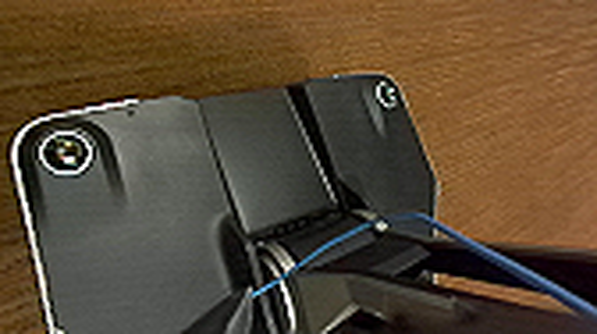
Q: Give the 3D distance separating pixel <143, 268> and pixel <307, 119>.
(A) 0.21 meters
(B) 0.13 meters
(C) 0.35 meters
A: (C)
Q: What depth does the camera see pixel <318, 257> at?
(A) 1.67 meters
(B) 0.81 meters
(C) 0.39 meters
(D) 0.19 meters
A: (C)
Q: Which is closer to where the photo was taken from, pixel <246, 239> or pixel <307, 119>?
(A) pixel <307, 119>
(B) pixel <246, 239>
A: (B)
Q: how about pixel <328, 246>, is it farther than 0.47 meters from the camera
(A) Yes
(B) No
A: (B)
